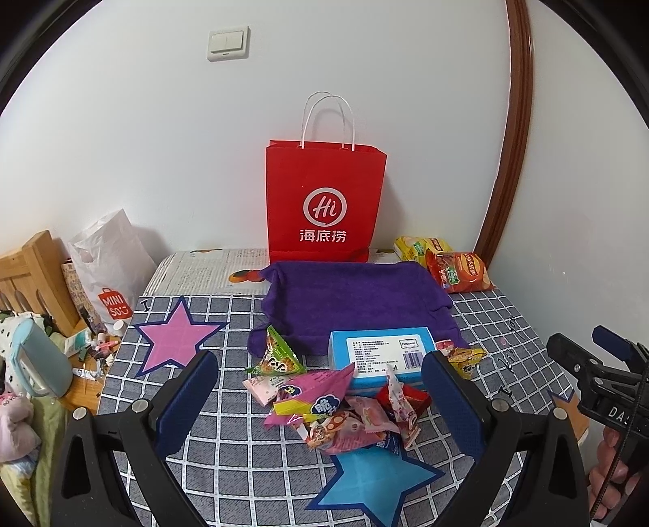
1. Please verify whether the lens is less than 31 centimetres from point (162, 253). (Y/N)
N
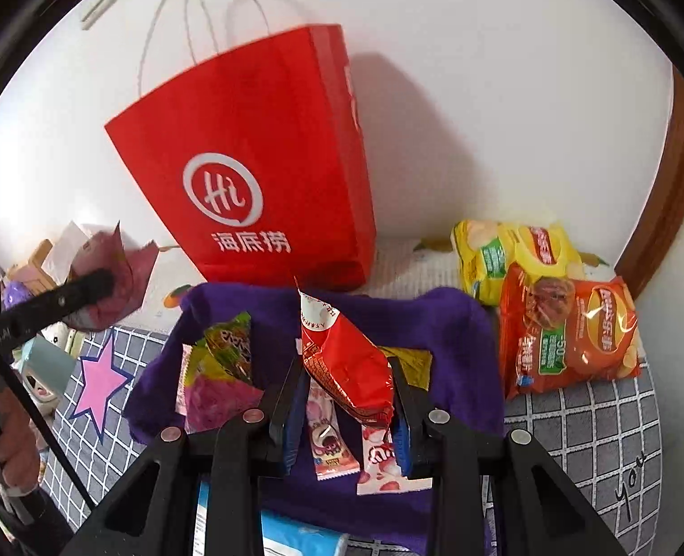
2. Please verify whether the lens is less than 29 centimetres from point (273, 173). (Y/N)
Y
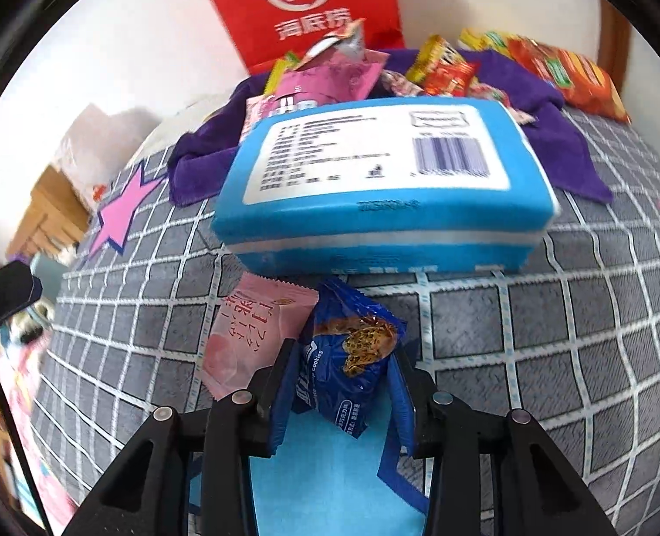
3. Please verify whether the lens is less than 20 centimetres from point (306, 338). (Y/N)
Y
